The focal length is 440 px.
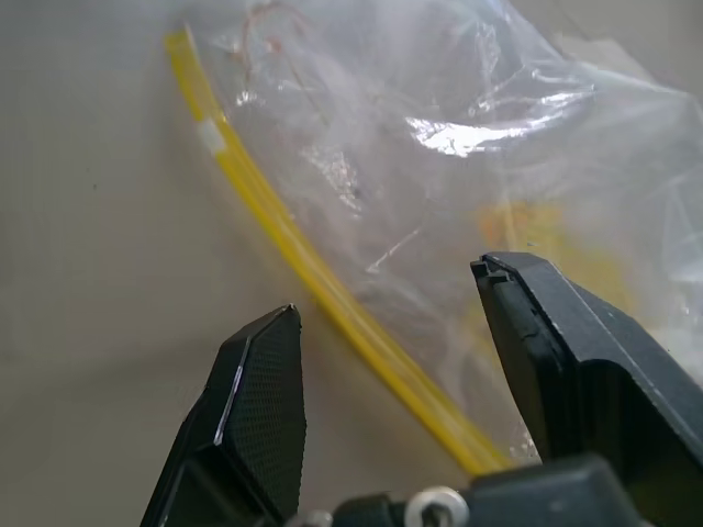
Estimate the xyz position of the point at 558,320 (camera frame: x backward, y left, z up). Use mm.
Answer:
(-63, -31, -8)

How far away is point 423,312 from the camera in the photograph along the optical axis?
117 millimetres

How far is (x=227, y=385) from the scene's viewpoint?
69 mm

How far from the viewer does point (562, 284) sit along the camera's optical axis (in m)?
0.07

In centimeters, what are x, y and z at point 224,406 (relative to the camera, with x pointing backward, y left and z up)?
(-6.6, 1.9, -2.2)

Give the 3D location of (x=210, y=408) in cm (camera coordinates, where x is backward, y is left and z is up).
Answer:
(-6.6, 2.1, -2.2)

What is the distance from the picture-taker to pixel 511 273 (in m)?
0.07

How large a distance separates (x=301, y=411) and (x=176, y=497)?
0.127ft

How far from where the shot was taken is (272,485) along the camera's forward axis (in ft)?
0.23

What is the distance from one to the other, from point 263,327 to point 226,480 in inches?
1.13

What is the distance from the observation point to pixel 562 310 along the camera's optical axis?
6.4 centimetres

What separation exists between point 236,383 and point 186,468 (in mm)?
15

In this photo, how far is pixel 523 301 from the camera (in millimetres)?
70

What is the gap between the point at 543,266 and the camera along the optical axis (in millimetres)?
74

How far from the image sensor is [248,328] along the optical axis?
0.276 feet
